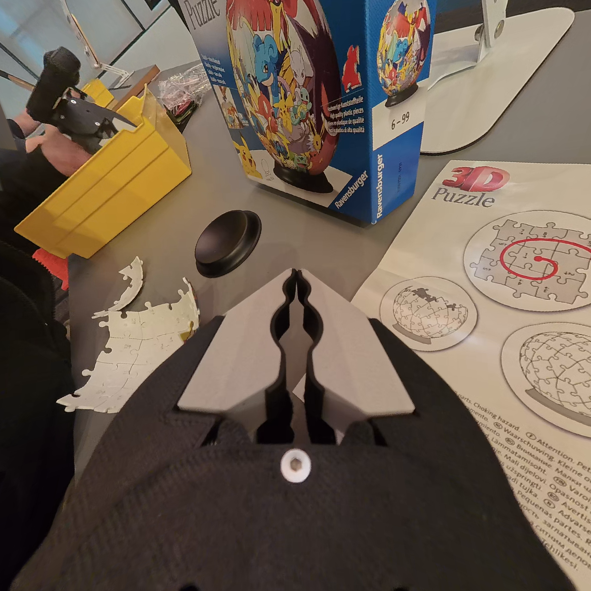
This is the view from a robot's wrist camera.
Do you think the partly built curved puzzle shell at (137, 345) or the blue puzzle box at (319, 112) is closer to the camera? the blue puzzle box
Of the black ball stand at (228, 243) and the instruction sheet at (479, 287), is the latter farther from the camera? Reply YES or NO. NO
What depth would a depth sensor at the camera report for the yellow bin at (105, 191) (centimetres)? approx. 39.6 cm
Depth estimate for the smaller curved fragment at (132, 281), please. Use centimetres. approx. 33.6 cm
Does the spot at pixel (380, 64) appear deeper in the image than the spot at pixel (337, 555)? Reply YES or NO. YES
